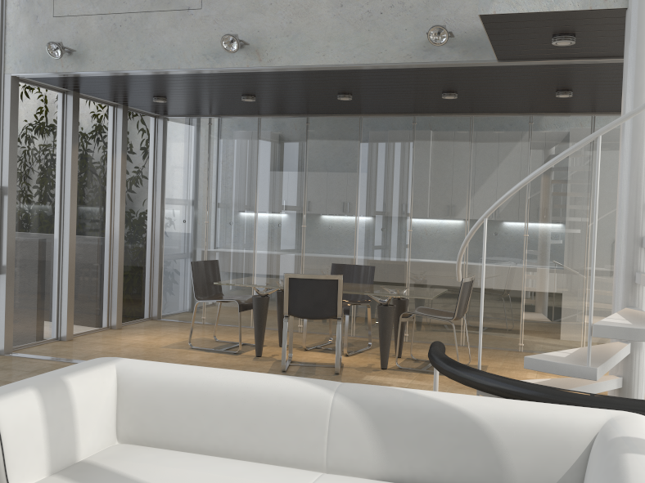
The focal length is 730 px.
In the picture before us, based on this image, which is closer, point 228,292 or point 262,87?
point 262,87

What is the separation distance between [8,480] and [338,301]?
415cm

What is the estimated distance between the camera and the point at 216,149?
9.34 meters

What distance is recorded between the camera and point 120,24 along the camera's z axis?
6.58m

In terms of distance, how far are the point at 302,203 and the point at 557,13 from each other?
200 inches

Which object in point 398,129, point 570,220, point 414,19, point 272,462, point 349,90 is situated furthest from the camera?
point 398,129

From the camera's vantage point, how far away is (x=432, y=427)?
2933 millimetres

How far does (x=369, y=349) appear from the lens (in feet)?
26.4

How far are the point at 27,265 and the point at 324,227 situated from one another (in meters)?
3.38

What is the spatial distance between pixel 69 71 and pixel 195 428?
15.1 ft

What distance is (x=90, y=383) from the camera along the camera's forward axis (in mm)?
3279

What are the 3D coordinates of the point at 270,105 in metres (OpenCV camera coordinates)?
(-0.59, -1.55, 8.30)

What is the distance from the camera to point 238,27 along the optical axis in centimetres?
622

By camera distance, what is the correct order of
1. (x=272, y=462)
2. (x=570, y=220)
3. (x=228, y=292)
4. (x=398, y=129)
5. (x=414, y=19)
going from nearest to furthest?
1. (x=272, y=462)
2. (x=414, y=19)
3. (x=570, y=220)
4. (x=398, y=129)
5. (x=228, y=292)

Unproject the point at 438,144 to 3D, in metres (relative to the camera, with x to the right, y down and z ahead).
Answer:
(1.35, -1.14, 8.44)

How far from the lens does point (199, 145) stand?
30.9ft

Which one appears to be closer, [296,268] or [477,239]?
[477,239]

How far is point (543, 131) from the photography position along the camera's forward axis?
26.4ft

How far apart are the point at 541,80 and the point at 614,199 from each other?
2.29 meters

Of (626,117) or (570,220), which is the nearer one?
(626,117)

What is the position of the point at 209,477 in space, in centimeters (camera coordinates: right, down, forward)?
(-45, 94, 291)

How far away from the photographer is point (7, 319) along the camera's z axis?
7088mm

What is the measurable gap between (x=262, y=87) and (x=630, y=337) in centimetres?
480
